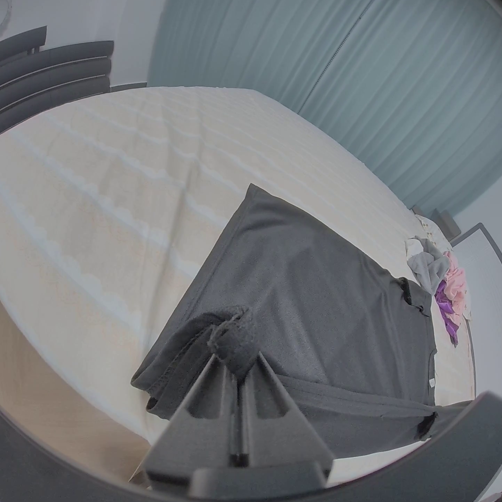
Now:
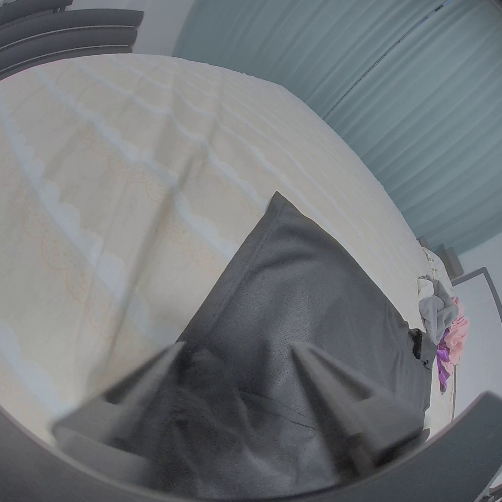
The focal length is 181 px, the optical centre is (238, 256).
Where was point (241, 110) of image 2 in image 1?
[219, 125]
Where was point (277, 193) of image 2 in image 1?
[251, 184]
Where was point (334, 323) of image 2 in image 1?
[306, 263]
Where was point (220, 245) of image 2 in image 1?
[217, 220]
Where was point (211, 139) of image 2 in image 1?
[200, 155]
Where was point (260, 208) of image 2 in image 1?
[240, 196]
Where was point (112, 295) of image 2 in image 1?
[159, 249]
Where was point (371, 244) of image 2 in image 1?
[344, 212]
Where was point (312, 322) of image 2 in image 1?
[286, 261]
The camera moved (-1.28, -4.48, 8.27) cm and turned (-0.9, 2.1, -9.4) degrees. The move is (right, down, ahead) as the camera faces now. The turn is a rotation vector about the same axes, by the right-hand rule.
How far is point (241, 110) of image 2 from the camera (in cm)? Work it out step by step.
Same point in image 1: (219, 125)
Lens distortion: too large to triangulate
Estimated depth ≈ 29.1 cm
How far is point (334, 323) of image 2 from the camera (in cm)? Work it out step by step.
Same point in image 1: (306, 263)
Lens distortion: too large to triangulate
Estimated depth ≈ 15.6 cm
